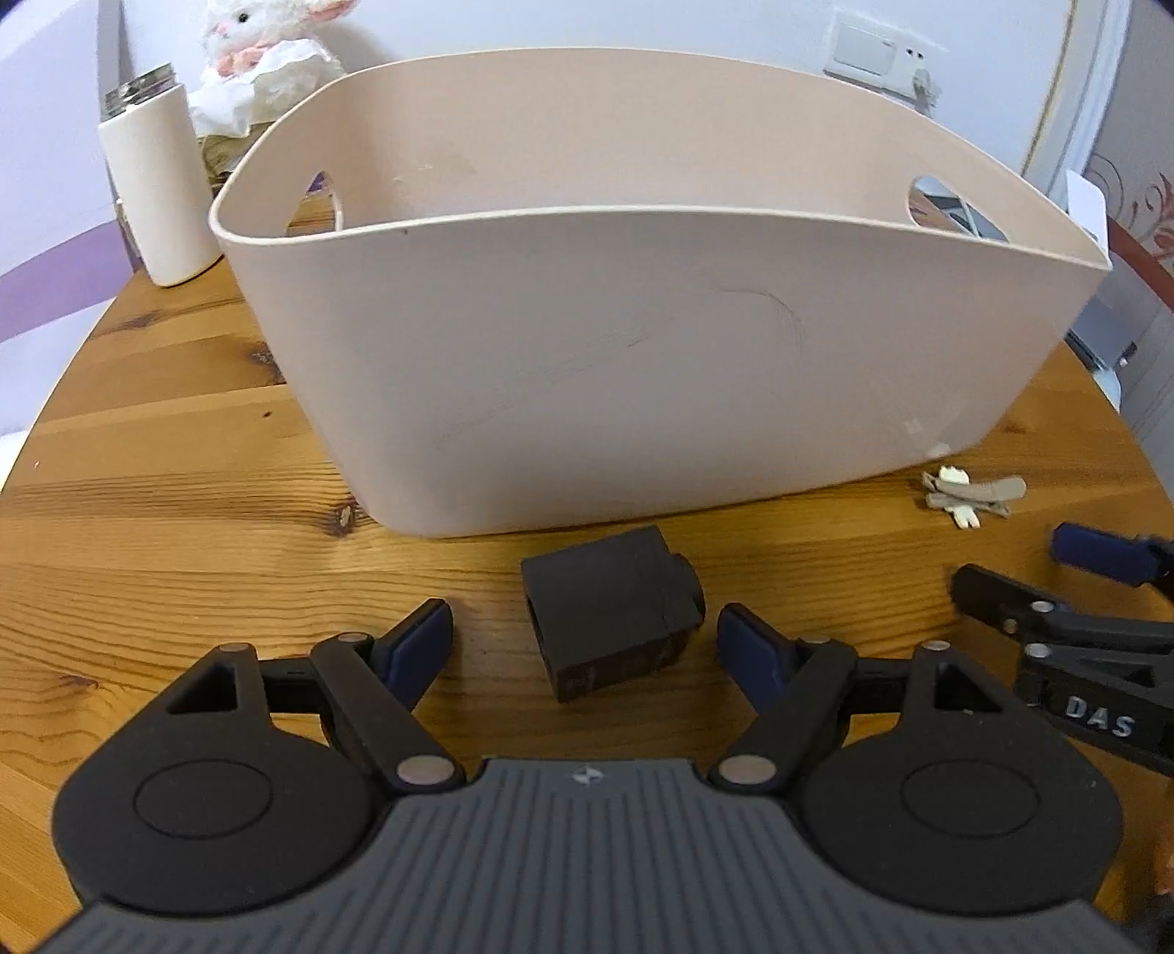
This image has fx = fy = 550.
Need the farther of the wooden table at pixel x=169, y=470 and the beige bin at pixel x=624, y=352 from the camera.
the wooden table
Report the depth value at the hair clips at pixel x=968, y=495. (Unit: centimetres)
18.6cm
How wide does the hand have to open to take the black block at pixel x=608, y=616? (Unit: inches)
1.7in
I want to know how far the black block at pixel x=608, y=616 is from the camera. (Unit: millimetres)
131mm
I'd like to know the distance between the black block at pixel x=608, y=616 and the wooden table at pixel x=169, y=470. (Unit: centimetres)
19.9cm
